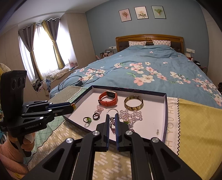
Is it point (144, 38) or point (52, 136) that's farther from the camera?
Point (144, 38) is further.
Along the viewing direction, how far away is point (100, 156) (inches)?
It's roughly 5.9 inches from the lens.
I want to know how far point (68, 85) is from the camera. Give it in inches.
Depth: 32.1 inches.
How far from the camera would you say point (138, 38) is (inches)?
67.2 inches, roughly.
Looking at this photo, is point (146, 78) farther from the camera than point (39, 93)? True or false?
False.
Judging from the image, how far is point (39, 93) from point (146, 78) (inches)?
They're about 85.1 inches apart.
